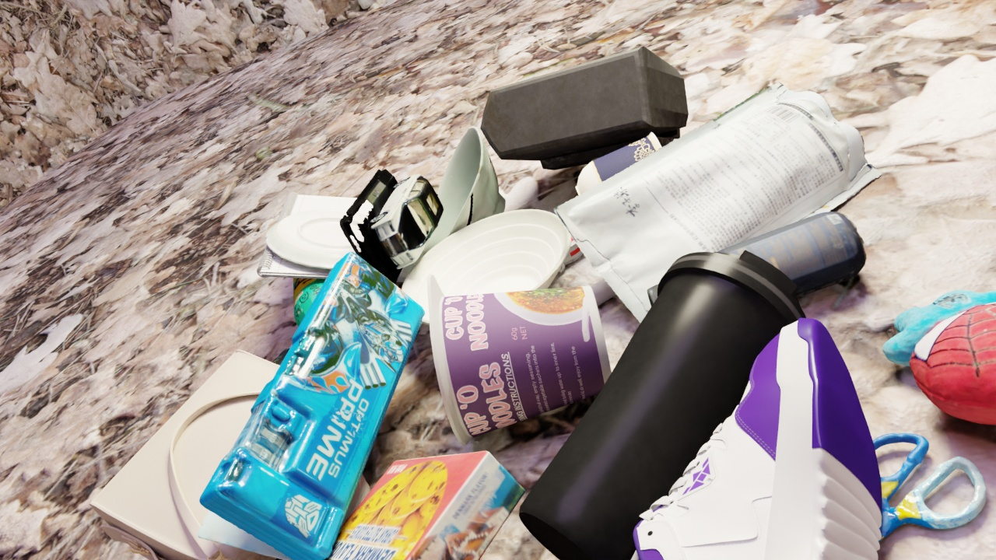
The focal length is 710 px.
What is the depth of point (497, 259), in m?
0.67
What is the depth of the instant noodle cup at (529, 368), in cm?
55.9
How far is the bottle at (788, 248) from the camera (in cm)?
56.0
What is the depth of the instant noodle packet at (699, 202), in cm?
64.3
